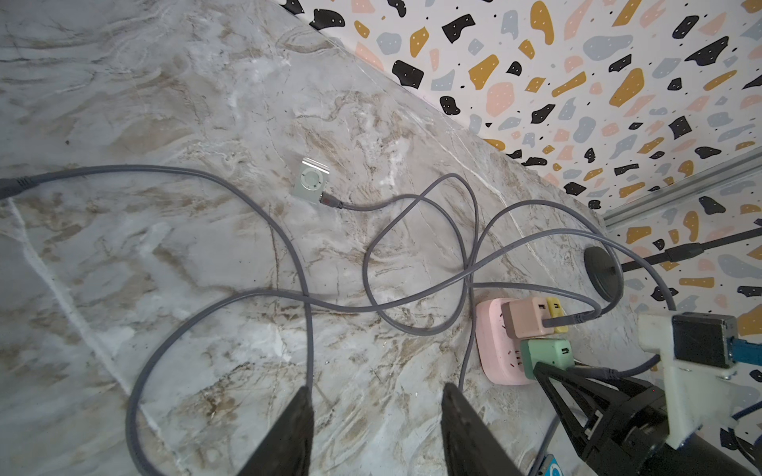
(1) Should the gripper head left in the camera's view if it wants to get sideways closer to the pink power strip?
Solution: No.
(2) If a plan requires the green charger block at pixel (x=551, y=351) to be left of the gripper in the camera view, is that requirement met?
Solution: No.
